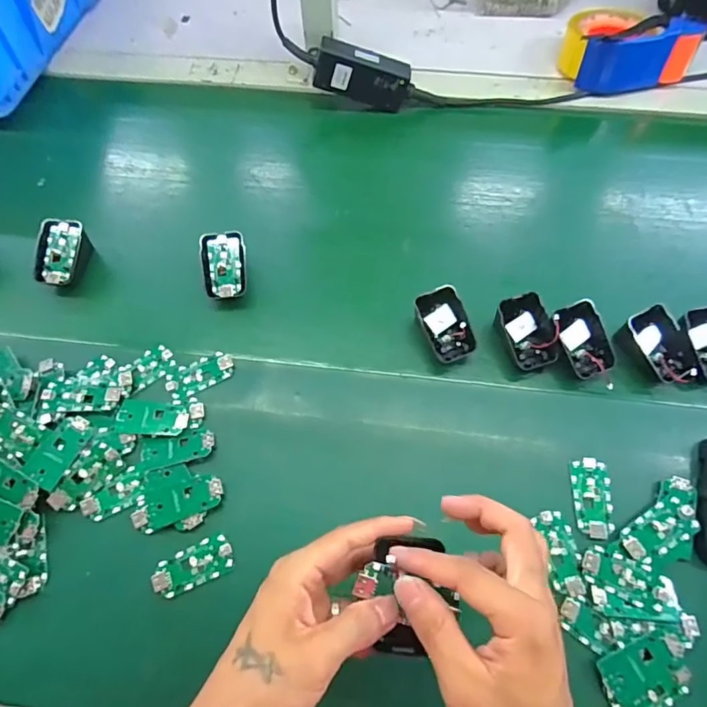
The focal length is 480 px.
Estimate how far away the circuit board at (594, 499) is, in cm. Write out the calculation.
Edges: (587, 457), (597, 541)
True size: about 7.1 cm
Size in the image = sqrt((597 - 587)^2 + (541 - 457)^2) = 85 px
Depth = focal length * true size / size in the image = 480 * 7.1 / 85 = 40.1 cm
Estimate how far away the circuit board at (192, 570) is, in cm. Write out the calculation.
Edges: (152, 588), (232, 548)
True size: about 7.4 cm
Size in the image = sqrt((232 - 152)^2 + (588 - 548)^2) = 89 px
Depth = focal length * true size / size in the image = 480 * 7.4 / 89 = 39.9 cm
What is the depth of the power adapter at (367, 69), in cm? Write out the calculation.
Edges: (316, 60), (408, 92)
True size: about 12.0 cm
Size in the image = sqrt((408 - 316)^2 + (92 - 60)^2) = 97 px
Depth = focal length * true size / size in the image = 480 * 12.0 / 97 = 59.4 cm
